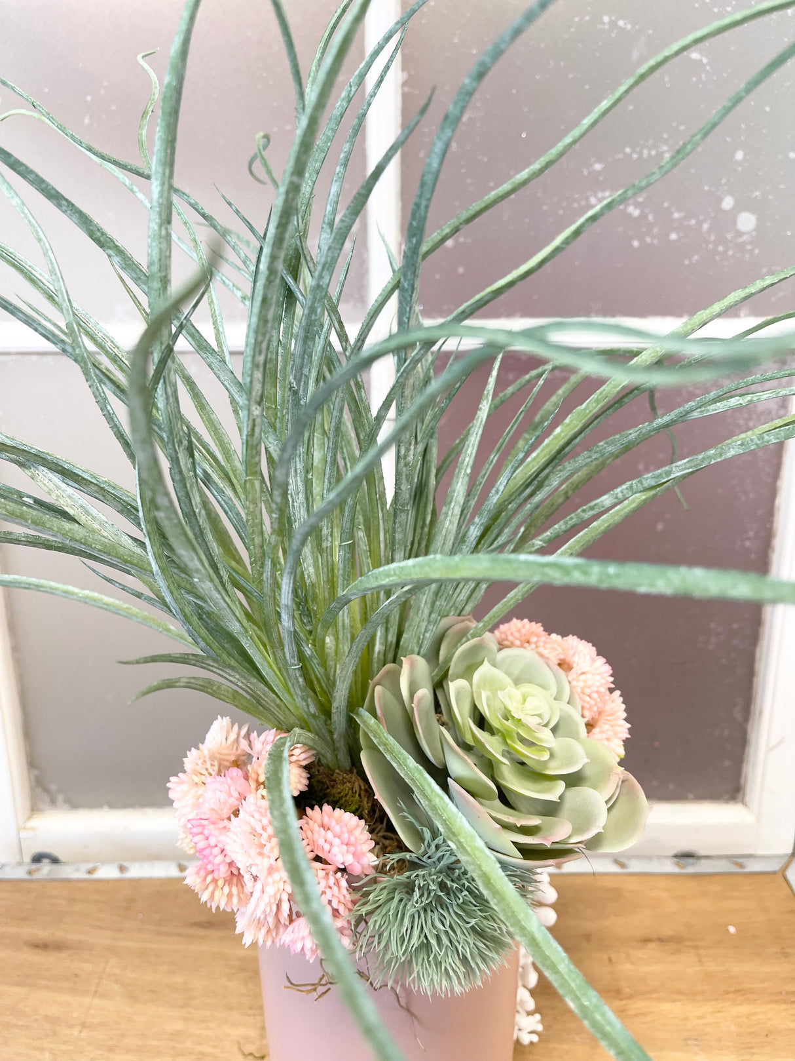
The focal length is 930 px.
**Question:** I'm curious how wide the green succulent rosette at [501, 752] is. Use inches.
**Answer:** 4.8 inches

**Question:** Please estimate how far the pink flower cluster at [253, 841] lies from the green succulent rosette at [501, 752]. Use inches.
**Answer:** 4.0 inches

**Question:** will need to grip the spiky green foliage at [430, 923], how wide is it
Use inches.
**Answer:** 2.7 inches

